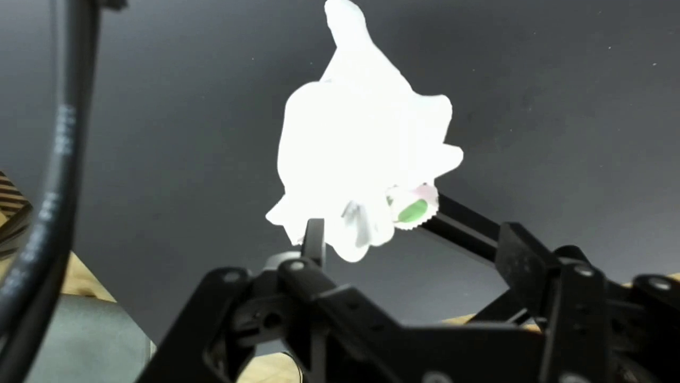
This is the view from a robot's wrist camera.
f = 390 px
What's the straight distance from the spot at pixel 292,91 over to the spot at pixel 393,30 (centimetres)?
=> 12.2
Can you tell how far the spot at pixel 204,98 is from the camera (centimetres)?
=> 42.7
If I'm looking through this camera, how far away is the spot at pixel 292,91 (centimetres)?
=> 42.3
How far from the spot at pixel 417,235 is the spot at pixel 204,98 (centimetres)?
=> 32.1
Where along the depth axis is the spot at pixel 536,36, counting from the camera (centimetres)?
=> 39.6
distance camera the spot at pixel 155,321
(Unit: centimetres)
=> 62.6
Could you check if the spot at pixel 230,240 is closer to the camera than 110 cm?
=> yes
